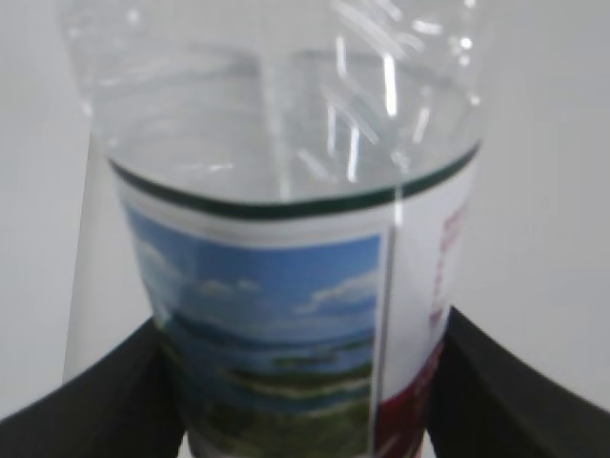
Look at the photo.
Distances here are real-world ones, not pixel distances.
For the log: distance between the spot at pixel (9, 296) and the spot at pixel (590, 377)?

Approximately 412 millimeters.

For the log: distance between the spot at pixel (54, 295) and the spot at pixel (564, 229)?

Approximately 399 millimeters.

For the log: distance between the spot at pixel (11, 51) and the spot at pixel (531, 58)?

Approximately 399 millimeters.

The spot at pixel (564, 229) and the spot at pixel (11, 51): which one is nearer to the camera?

That would be the spot at pixel (564, 229).

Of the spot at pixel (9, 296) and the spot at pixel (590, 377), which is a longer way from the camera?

It would be the spot at pixel (9, 296).

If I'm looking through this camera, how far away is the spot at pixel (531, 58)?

The camera is 291 millimeters from the spot at pixel (531, 58).

